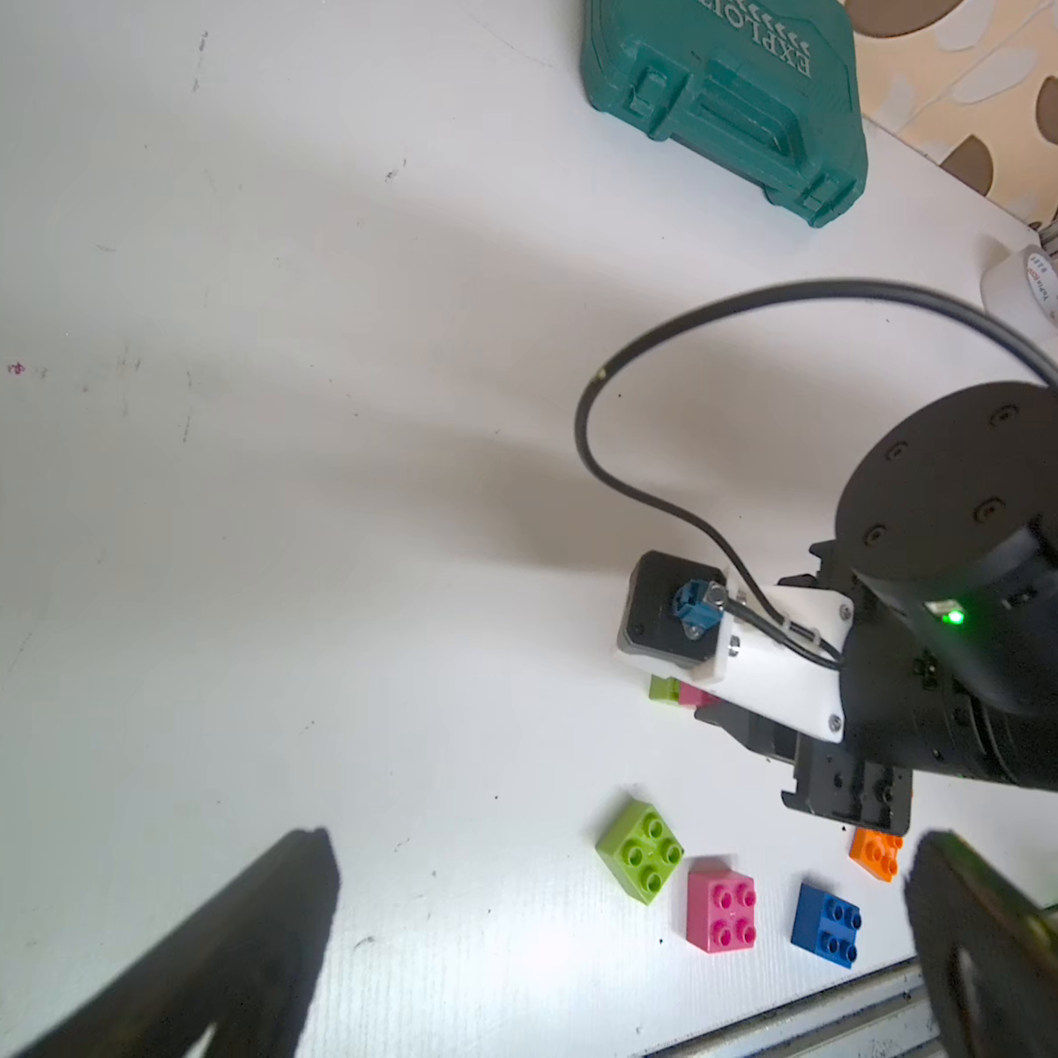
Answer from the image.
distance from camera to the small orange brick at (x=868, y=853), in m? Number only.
0.381

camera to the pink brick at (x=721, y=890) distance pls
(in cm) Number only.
31.1

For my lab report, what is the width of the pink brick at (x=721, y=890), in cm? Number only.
3.6

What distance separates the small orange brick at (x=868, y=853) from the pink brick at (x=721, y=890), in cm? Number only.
13.0

